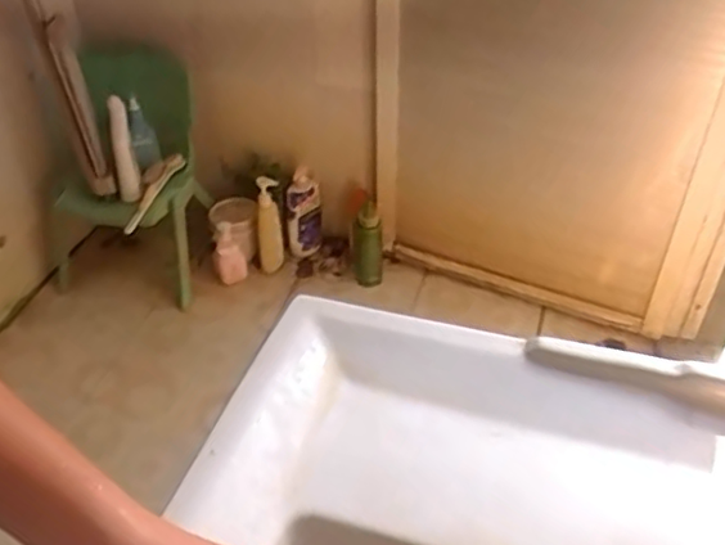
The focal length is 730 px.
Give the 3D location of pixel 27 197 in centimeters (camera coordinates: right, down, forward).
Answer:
(-76.4, -17.2, 166.7)

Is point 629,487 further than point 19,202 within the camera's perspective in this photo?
No

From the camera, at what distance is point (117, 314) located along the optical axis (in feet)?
5.699

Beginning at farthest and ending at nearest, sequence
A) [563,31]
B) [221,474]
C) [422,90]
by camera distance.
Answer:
1. [422,90]
2. [563,31]
3. [221,474]

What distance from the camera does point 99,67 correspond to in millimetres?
1746

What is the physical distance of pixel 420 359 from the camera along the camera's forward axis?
0.580m

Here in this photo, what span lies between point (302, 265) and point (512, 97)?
0.673 m

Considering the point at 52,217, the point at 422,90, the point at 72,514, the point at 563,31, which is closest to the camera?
the point at 72,514

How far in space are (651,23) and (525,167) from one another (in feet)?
1.363

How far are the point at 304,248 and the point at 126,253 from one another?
43.6 cm

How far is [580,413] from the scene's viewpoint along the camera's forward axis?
21.16 inches

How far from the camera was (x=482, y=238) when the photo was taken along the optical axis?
170.1 cm

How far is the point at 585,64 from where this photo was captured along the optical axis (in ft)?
4.533

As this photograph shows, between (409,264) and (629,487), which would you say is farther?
(409,264)

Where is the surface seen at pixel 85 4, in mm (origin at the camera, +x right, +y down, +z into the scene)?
(-643, -622, 1694)

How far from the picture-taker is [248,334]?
1.669 meters

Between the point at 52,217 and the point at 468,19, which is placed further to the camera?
the point at 52,217

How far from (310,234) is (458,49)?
607 mm

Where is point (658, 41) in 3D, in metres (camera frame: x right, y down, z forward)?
(0.514, -0.400, 1.267)

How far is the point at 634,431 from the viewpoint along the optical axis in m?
0.528

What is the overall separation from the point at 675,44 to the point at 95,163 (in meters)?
1.168

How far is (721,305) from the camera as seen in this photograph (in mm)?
1533

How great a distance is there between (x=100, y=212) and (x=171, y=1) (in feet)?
1.668
